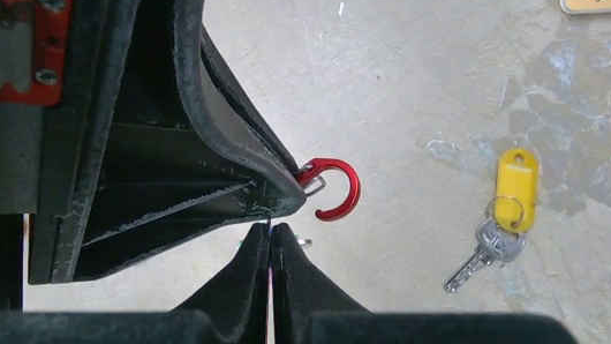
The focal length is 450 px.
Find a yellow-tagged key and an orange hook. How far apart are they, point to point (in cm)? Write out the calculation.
Yellow-tagged key: at (515, 194), depth ≈ 25.3 cm
Orange hook: at (308, 174), depth ≈ 16.0 cm
Offset across the image ≈ 12.5 cm
Depth offset = 25.3 − 16.0 = 9.3 cm
Straight-line distance = √(offset across the image² + depth offset²) = √(12.5² + 9.3²) = 15.6 cm
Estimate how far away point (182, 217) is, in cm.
13.4
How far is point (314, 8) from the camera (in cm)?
29.8
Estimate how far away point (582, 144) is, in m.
0.26
